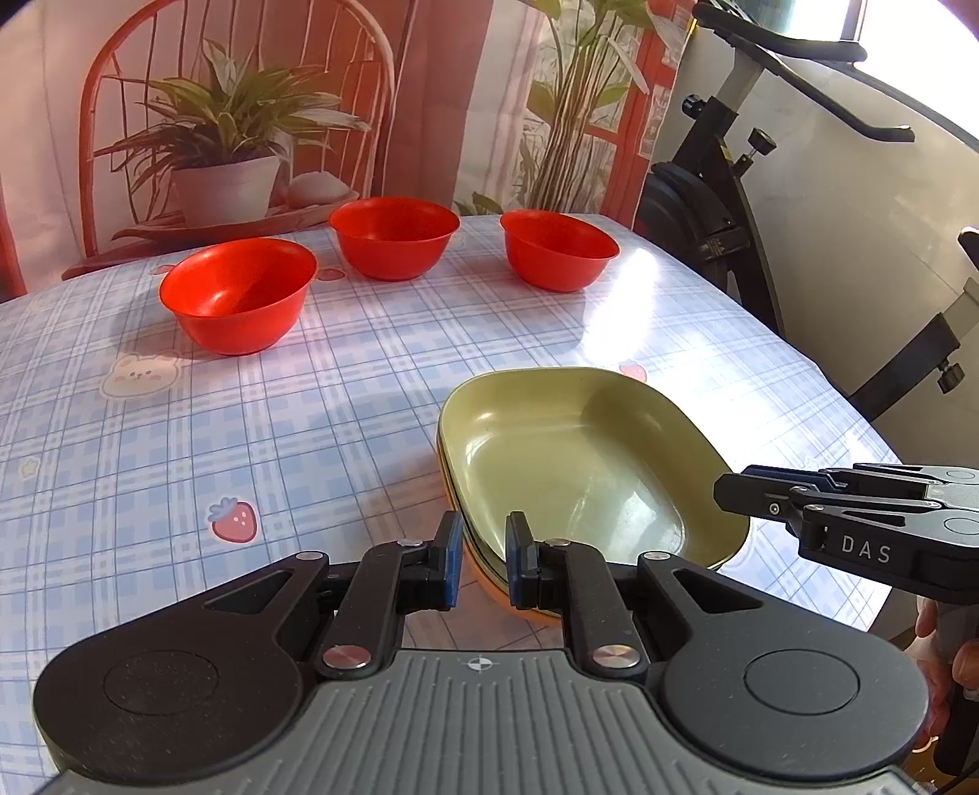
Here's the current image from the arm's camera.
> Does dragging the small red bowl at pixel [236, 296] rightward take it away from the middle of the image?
no
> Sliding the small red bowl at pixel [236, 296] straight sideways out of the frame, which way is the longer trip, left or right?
right
